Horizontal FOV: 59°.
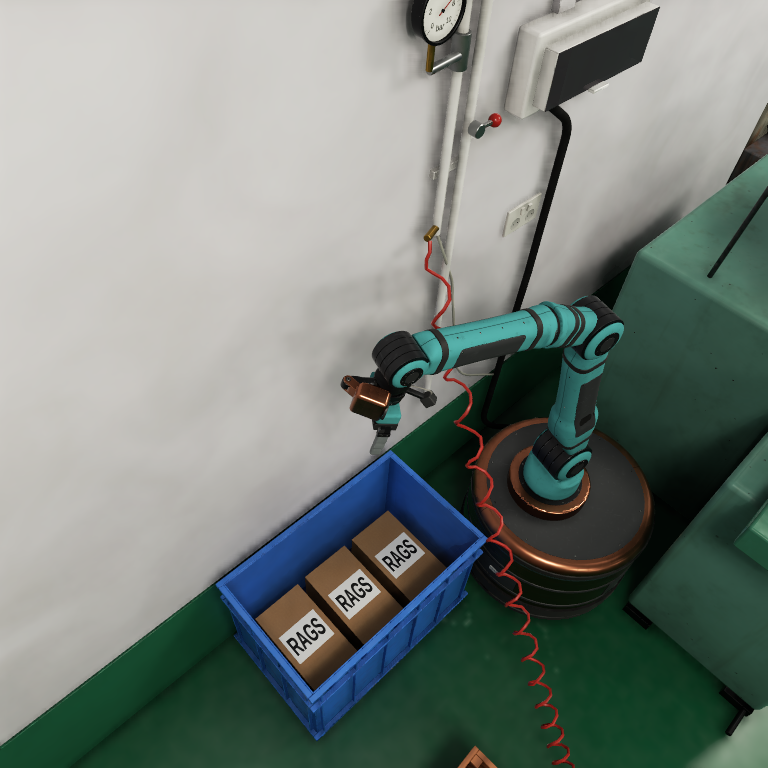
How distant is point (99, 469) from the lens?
4.340ft

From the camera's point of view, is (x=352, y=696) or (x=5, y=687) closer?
(x=5, y=687)

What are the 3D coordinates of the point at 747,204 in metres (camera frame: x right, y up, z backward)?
(1.248, 0.616, -2.321)

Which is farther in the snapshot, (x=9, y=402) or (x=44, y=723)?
(x=44, y=723)

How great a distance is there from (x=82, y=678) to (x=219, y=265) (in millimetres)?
1226

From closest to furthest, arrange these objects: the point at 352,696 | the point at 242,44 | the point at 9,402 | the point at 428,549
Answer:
the point at 242,44 < the point at 9,402 < the point at 352,696 < the point at 428,549

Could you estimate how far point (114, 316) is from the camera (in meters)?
1.122

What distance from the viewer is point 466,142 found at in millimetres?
1475

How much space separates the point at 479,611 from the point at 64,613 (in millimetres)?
1380

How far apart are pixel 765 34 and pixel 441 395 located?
177.0 centimetres

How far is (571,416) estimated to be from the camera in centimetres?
179.5

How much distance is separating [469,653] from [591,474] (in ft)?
2.391

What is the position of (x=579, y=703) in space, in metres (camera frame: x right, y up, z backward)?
(0.635, -1.037, -2.194)

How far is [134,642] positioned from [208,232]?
1247mm

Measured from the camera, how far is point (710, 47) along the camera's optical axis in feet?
7.145

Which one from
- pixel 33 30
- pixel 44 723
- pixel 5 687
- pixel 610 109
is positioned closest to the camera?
pixel 33 30

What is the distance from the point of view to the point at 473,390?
251.1cm

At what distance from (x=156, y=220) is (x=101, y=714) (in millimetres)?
1568

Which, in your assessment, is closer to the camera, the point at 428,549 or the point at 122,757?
the point at 122,757

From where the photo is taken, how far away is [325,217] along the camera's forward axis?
4.420 feet

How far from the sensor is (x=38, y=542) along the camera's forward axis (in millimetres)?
1325

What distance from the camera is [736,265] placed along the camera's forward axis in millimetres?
2109

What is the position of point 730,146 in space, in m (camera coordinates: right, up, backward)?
(1.524, 1.045, -2.973)
